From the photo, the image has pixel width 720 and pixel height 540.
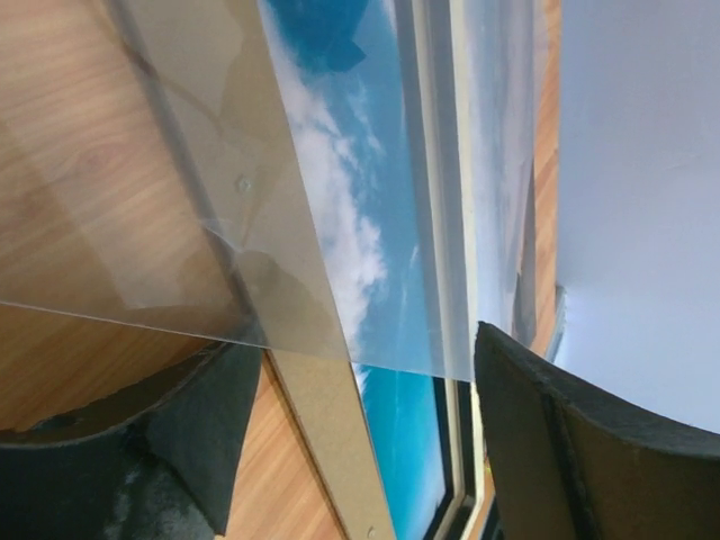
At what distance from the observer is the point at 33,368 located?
100 millimetres

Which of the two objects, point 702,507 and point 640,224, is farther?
point 640,224

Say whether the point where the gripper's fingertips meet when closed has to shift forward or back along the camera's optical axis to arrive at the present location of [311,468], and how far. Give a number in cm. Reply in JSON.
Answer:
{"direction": "forward", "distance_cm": 4.4}

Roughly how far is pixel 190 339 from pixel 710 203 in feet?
2.054

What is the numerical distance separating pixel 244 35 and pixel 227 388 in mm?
92

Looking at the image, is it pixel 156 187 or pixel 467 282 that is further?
pixel 467 282

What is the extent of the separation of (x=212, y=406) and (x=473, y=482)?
0.999 ft

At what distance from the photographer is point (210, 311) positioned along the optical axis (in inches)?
5.38

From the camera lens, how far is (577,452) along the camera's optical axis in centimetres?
7.4

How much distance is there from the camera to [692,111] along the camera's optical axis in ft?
1.667

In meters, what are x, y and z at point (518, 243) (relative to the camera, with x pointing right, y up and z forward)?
(0.120, 0.020, 0.367)

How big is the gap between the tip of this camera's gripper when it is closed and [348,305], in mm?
47

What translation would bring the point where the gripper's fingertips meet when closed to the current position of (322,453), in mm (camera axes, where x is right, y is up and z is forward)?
(-17, -55, 45)

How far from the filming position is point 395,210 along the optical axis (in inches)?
8.55

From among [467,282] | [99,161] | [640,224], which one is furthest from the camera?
[640,224]

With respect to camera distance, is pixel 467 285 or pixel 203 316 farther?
pixel 467 285

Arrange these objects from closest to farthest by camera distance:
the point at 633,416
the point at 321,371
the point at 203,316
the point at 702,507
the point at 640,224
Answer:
the point at 702,507 → the point at 633,416 → the point at 203,316 → the point at 321,371 → the point at 640,224

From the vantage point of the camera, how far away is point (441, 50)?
0.765 ft

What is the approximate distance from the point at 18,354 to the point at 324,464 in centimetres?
13.0

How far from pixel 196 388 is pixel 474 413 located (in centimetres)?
27.3

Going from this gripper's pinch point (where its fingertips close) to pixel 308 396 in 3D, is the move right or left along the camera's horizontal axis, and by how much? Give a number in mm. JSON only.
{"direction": "left", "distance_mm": 21}

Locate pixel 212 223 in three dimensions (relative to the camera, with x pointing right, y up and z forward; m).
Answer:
(-0.040, 0.013, 0.132)

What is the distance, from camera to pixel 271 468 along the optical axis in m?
0.171

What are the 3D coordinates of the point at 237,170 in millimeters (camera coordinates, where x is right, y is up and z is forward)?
(-34, 28, 137)

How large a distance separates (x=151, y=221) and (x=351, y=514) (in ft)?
0.560

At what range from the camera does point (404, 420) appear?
0.259m

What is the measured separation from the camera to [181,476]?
85 mm
